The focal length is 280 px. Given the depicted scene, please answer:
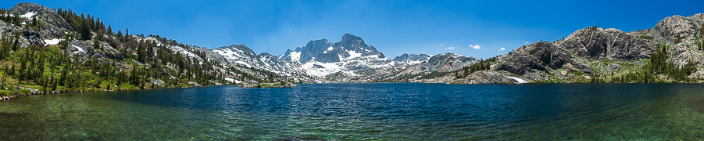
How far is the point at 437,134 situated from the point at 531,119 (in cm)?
1730

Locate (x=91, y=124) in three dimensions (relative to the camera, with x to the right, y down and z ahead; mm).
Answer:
(-28635, 6026, 33486)

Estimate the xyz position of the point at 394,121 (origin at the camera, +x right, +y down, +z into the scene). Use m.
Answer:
(5.80, 6.69, 36.59)

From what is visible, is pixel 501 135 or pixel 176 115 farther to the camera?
pixel 176 115

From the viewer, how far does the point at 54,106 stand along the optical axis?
5374cm

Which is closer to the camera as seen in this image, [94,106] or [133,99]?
[94,106]

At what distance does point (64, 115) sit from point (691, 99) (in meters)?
116

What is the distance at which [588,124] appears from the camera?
30335mm

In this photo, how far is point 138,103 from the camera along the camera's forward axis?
66314 millimetres

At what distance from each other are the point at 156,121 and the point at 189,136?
1368 cm

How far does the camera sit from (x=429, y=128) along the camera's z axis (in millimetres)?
30657

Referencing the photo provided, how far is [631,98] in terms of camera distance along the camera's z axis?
64734 mm

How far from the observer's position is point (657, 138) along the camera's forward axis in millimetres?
22636

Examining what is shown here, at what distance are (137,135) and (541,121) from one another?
43.7 metres

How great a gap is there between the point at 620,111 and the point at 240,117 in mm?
57037

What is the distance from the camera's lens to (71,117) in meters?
39.4

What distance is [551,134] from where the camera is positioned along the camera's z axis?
25574mm

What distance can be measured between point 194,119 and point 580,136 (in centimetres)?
4476

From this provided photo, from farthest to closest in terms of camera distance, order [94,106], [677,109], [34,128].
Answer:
[94,106] > [677,109] > [34,128]

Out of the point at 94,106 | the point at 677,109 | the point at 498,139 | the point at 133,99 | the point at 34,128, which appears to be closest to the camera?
the point at 498,139

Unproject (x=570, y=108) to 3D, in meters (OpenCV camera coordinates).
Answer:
(38.48, 6.65, 46.92)

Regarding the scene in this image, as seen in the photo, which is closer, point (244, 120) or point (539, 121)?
point (539, 121)

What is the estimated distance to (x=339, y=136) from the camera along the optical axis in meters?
27.6
